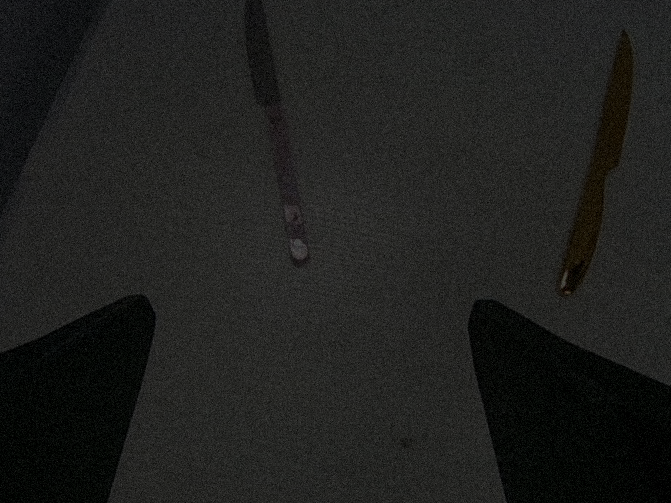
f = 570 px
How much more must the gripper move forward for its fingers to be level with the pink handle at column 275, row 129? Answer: Approximately 0.231 meters
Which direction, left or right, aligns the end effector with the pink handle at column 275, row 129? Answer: Left
